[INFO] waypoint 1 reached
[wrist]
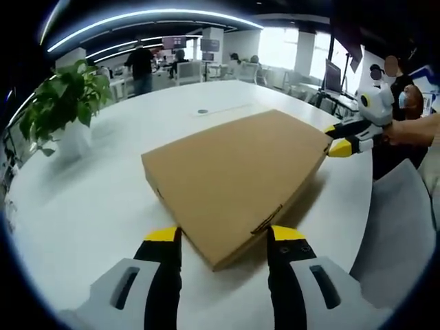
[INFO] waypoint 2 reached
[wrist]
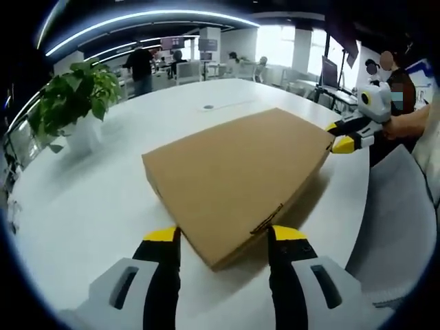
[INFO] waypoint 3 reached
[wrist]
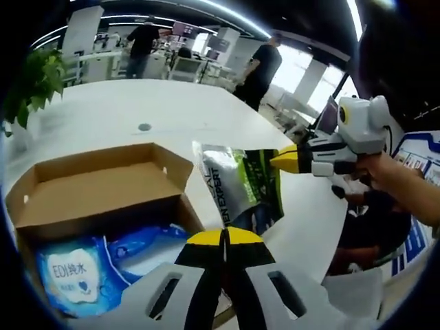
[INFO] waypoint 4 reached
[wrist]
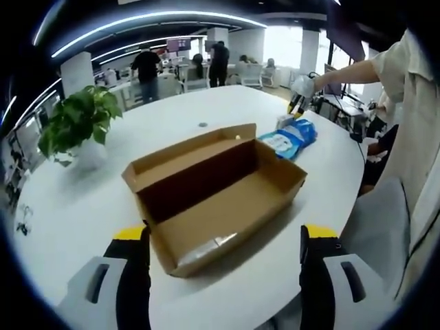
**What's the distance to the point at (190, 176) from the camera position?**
Approximately 27.9 cm

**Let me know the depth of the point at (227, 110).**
Approximately 70.0 cm

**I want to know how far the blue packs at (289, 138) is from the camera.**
Approximately 45.6 cm

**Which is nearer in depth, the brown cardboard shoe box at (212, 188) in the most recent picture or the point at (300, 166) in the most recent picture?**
The brown cardboard shoe box at (212, 188) in the most recent picture

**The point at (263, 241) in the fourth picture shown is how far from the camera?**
Approximately 24.4 cm

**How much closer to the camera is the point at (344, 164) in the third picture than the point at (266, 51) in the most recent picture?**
393.3 cm

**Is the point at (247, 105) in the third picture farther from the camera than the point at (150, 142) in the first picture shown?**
Yes

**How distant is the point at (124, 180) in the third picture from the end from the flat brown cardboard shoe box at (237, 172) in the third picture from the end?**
Approximately 24.6 cm

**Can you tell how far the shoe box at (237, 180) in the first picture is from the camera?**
Approximately 13.0 cm

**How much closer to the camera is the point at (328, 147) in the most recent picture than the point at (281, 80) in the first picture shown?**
371.4 cm

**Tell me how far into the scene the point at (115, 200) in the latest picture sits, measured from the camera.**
Approximately 29.5 cm

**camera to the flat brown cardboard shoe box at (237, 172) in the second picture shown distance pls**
Approximately 13.9 cm

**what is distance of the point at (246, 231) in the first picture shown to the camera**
Approximately 9.6 cm

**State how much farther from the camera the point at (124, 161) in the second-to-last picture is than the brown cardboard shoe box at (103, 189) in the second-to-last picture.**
Approximately 8.9 cm

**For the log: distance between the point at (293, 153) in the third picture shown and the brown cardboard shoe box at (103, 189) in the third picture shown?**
Approximately 27.7 cm

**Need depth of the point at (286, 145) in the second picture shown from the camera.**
Approximately 18.2 cm

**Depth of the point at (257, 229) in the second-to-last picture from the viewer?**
Approximately 18.9 cm

